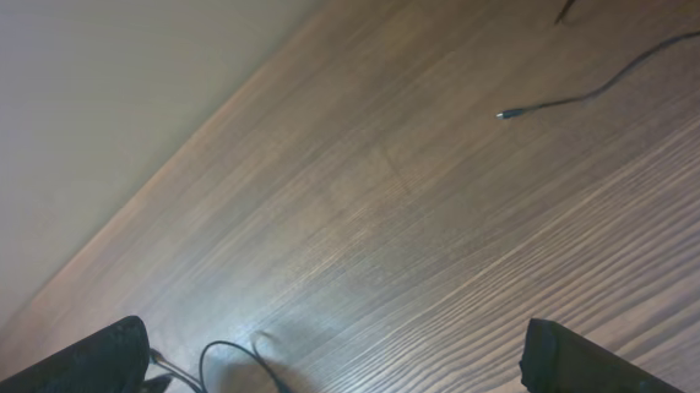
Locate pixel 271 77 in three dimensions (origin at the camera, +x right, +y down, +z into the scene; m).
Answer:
(-0.137, -0.208, 0.688)

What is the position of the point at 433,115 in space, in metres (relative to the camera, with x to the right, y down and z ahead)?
(0.111, -0.108, 0.530)

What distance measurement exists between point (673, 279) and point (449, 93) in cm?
31.4

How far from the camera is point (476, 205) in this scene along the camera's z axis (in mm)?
476

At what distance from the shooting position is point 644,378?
6.7 cm

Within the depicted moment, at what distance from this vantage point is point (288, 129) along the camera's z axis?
0.641 m

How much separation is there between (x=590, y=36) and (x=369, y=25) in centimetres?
30.4

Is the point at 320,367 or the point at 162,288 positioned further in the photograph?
the point at 162,288

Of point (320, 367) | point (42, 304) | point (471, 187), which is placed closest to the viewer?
point (471, 187)

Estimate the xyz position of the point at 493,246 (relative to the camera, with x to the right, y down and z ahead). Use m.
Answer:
(0.164, 0.057, 0.456)

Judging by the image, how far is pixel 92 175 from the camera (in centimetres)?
72.0

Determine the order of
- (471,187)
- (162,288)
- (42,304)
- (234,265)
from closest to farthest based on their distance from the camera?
(471,187), (234,265), (162,288), (42,304)

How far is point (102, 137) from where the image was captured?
67.3 centimetres

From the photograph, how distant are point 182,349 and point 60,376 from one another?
64.3 centimetres

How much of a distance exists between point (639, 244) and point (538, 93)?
197 millimetres

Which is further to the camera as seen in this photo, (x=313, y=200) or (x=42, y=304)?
(x=42, y=304)

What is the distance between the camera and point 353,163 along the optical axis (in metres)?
0.568

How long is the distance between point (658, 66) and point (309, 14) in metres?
0.509

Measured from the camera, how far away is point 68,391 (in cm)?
6.7

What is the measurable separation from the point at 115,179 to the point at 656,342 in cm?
84.3

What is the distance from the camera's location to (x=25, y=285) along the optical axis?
0.835m

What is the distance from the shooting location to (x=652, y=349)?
371 mm
